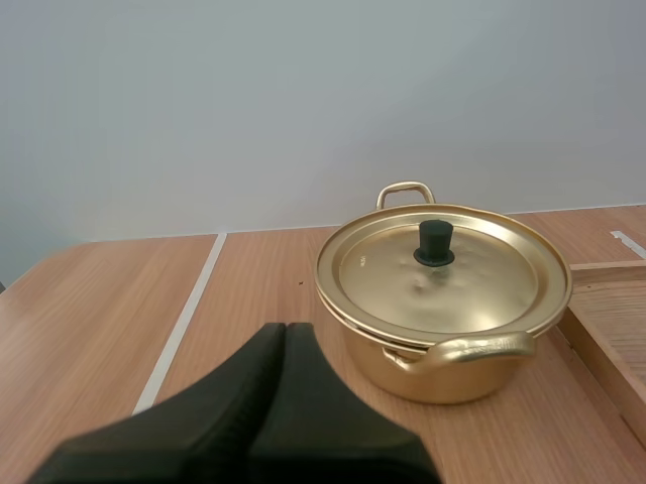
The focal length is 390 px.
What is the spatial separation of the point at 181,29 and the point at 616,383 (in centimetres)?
45.2

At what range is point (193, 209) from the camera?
18.62 inches

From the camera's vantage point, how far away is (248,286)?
1.264ft

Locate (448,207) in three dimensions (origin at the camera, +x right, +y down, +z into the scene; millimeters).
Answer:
(102, -29, 337)

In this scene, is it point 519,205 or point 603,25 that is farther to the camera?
point 519,205

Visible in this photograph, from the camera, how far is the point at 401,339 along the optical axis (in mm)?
209

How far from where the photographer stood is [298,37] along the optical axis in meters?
0.38

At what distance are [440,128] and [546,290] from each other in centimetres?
24.4

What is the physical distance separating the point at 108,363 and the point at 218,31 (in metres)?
0.31

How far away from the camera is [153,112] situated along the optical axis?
0.41 meters

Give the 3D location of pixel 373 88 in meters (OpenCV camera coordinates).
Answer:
(0.045, -0.157, 0.402)

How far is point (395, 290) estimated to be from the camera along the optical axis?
0.25 metres

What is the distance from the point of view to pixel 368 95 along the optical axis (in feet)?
1.33

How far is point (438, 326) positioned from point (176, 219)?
1.203 feet

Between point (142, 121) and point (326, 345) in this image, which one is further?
point (142, 121)

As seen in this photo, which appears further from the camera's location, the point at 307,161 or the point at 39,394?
the point at 307,161

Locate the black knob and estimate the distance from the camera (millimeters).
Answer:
(436,243), 258 millimeters

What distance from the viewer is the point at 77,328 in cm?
34.4
